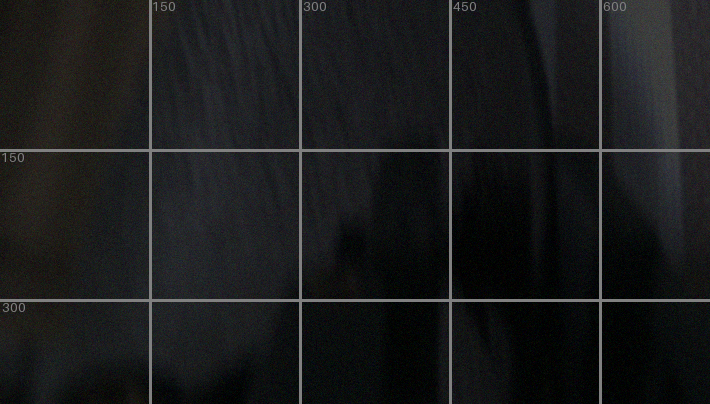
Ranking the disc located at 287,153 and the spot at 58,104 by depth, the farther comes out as the spot at 58,104.
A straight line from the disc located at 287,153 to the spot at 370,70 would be 4.0 centimetres long.
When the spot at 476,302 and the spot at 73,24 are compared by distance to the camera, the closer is the spot at 476,302.
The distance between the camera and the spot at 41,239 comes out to 114.2 centimetres.
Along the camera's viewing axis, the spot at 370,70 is 12.7 centimetres out.
